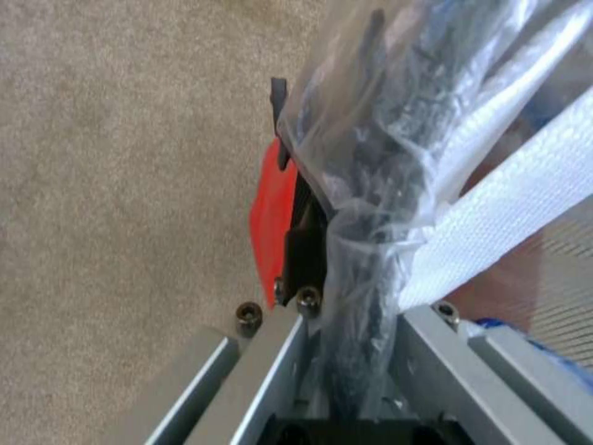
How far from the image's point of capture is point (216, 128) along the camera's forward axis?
0.429 meters

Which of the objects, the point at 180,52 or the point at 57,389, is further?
the point at 180,52

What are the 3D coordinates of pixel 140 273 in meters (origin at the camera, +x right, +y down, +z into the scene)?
(-0.195, 0.048, 0.378)

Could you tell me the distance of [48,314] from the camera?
348mm

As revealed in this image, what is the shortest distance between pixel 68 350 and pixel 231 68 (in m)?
0.344

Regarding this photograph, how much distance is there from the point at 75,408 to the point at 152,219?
184 millimetres

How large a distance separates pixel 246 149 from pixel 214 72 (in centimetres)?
9.7

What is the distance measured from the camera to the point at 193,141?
418mm

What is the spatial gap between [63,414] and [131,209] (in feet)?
0.623

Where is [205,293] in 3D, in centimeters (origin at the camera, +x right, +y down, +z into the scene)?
(-11.9, 7.1, 39.8)

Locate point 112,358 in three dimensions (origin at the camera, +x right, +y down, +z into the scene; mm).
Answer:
(-219, 123, 360)

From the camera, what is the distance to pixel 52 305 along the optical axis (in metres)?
0.350

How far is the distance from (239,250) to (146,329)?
13.7 centimetres

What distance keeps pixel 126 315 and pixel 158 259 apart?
6.2 cm

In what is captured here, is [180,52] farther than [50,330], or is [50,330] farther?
[180,52]

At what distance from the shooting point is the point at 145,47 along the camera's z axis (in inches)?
16.37

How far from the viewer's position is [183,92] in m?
0.423

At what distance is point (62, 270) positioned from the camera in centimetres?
35.6

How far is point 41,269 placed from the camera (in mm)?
352

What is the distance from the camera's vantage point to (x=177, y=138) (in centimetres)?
41.2
